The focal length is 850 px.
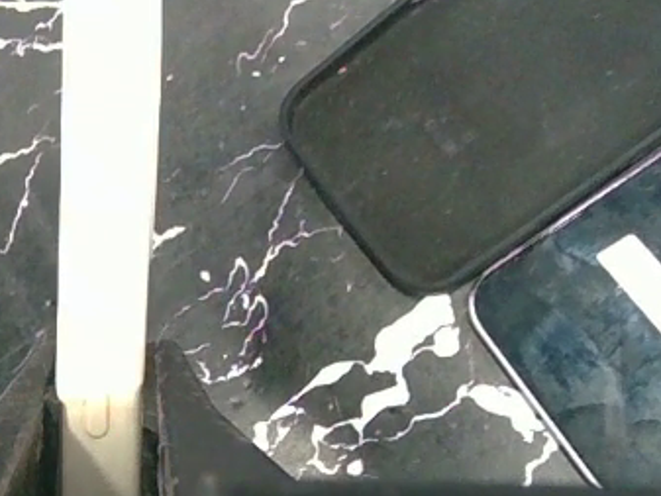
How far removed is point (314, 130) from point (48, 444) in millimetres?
174

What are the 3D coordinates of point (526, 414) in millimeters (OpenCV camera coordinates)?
(50, 44, 238)

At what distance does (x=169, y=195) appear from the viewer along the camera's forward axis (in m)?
0.269

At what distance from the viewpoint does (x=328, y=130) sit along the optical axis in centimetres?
25.9

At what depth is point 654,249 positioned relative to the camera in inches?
9.16

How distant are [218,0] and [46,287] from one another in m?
0.110

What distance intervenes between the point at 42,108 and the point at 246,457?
0.736 ft

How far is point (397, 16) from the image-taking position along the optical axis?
0.256 m

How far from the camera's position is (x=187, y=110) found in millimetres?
272

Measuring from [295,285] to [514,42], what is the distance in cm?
9.1

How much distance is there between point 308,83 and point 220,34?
0.040 m

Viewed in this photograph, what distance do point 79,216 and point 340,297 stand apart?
0.153 meters

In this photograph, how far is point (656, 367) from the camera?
22.8 centimetres

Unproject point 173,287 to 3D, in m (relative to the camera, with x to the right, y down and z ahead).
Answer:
(-0.050, 0.012, 0.263)

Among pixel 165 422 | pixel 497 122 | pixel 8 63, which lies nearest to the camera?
pixel 165 422

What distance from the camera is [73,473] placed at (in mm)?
109

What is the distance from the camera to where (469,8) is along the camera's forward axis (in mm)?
255

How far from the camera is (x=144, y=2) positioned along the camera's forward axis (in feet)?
0.335

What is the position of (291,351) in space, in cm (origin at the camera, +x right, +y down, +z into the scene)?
(-1.2, 3.1, 25.2)

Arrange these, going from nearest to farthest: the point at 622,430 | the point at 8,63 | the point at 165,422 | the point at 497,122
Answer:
1. the point at 165,422
2. the point at 622,430
3. the point at 497,122
4. the point at 8,63

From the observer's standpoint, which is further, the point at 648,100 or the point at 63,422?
the point at 648,100

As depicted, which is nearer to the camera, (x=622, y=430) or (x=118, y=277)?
(x=118, y=277)
